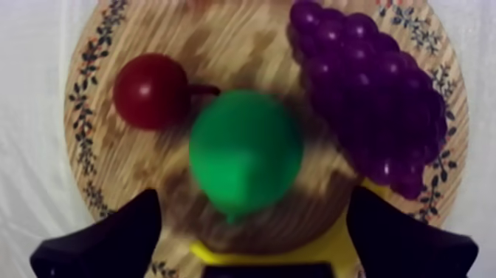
Should a gripper that must stay clear of the green pear avoid moving right from the small red fruit located at (151,89), as seen by the camera?
Answer:
Yes.
After a horizontal flip of the picture, would the small red fruit located at (151,89) sit further to the right or left than the banana?
Answer:
Right.
Once the picture is rotated 180 degrees, which would have the larger top-origin y pixel value, the small red fruit located at (151,89) or the banana?
Answer:
The small red fruit.
